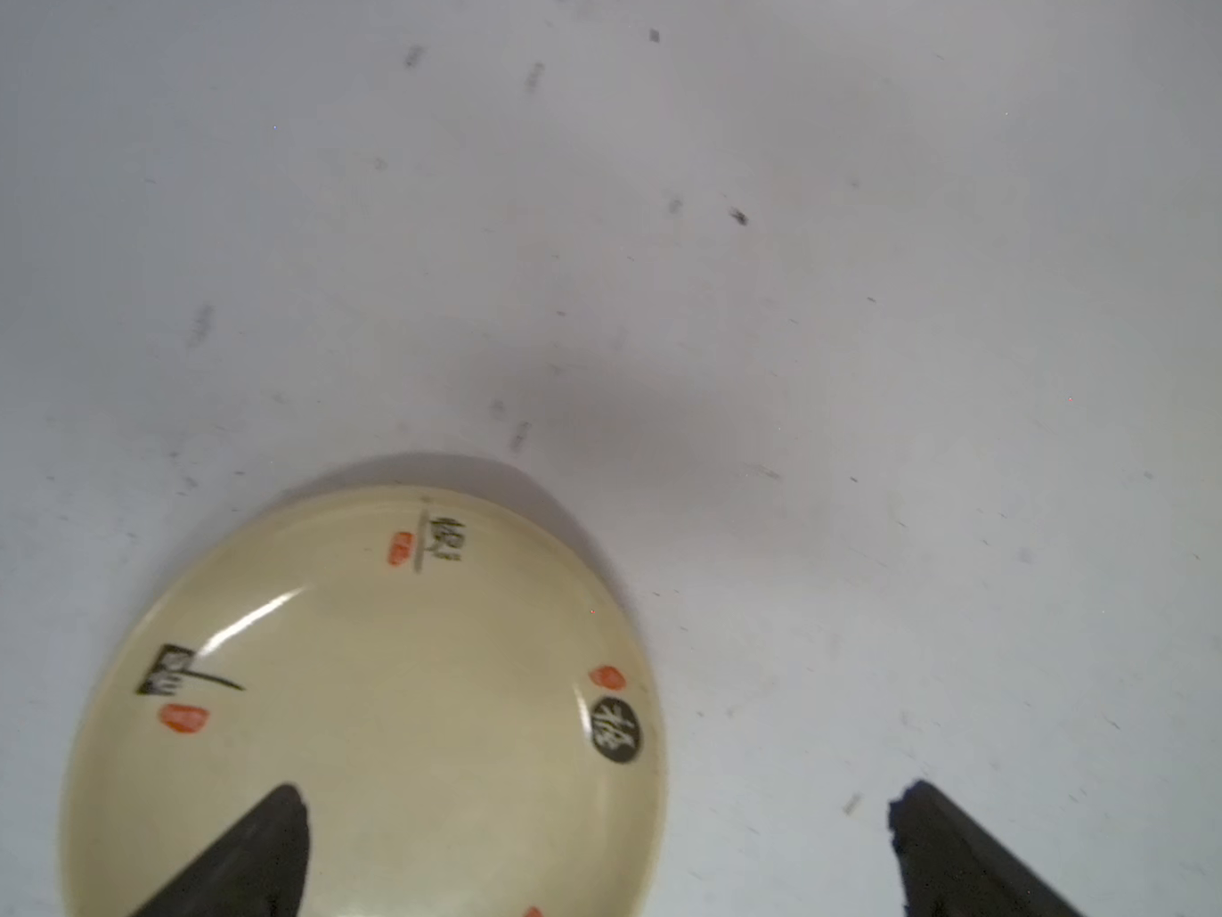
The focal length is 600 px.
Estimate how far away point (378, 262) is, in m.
0.189
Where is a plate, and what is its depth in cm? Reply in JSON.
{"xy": [391, 655], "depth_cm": 17.8}
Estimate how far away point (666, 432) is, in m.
0.201
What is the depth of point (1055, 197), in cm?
24.3
